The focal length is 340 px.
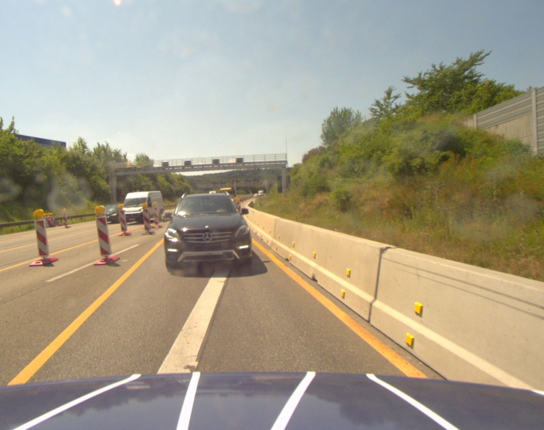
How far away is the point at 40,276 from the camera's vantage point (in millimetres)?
7533

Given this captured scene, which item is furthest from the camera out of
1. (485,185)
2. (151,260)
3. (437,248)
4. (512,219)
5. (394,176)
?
(394,176)

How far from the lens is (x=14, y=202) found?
28897 millimetres

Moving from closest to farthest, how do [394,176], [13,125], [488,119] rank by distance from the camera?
1. [394,176]
2. [488,119]
3. [13,125]

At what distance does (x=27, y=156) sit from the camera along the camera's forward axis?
3551 cm

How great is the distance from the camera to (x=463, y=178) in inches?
599

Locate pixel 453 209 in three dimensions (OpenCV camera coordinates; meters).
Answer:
(5.66, -0.23, 12.77)

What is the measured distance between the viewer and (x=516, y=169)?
15.9 meters

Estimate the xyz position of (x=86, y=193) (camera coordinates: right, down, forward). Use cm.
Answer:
(-2832, -323, 4656)

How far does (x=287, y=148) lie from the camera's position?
49206 mm

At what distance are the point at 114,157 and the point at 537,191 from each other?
209 ft

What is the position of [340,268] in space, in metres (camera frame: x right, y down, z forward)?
(0.91, 0.79, 5.42)

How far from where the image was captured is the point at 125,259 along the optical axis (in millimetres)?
9233

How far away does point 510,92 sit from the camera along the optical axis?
28939mm

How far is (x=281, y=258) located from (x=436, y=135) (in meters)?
12.7

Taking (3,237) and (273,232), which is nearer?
(273,232)

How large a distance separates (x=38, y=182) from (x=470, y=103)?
39.9 metres

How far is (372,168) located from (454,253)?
11284 mm

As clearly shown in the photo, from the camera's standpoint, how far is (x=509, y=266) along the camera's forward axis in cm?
807

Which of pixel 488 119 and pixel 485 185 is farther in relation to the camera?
pixel 488 119

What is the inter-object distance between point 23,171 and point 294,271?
37349 mm

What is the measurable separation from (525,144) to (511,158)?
2261mm
